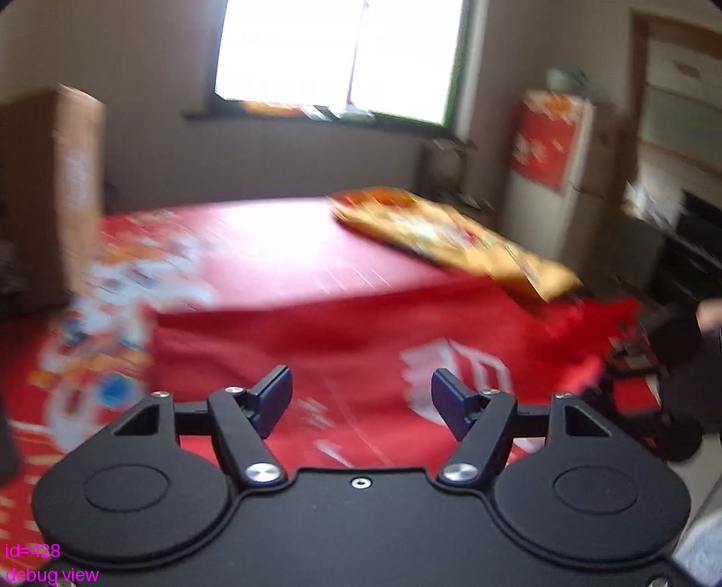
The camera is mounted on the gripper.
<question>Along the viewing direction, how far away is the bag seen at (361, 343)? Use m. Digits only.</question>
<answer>0.30</answer>
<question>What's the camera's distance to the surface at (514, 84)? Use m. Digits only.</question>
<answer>1.70</answer>
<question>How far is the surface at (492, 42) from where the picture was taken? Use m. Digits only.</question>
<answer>1.50</answer>
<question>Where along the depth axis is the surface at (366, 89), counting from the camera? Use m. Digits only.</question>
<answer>1.53</answer>
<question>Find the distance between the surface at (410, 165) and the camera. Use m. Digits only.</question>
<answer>1.73</answer>
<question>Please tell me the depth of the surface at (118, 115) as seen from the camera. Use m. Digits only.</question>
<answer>0.93</answer>
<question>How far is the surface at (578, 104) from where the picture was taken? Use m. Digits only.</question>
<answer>1.34</answer>
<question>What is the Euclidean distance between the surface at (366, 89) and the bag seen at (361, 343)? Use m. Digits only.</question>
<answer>1.66</answer>
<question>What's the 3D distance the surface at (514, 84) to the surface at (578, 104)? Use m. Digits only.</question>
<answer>0.52</answer>
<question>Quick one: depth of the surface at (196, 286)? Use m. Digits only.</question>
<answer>0.38</answer>
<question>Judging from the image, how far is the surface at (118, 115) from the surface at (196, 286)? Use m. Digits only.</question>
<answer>1.18</answer>
